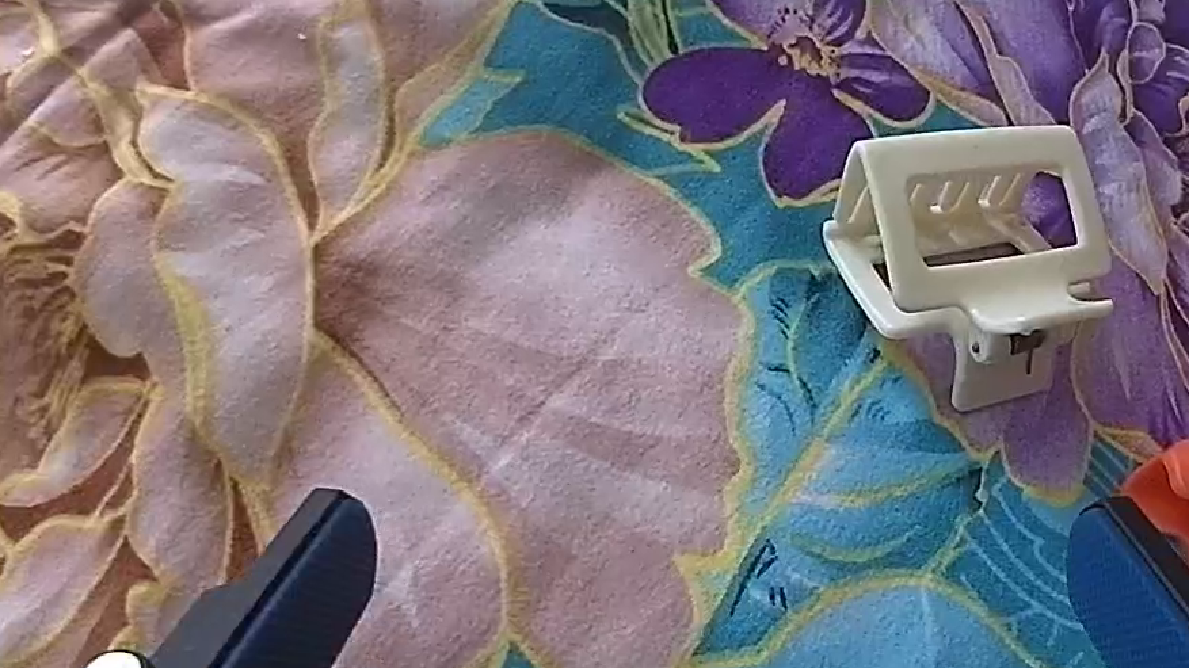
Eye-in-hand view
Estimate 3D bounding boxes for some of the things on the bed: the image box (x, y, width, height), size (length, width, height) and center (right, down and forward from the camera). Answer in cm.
white plastic stand: [823, 126, 290, 285]; [5.1, 4.6, 2.9]; [7.4, -1.2, 14.5] cm

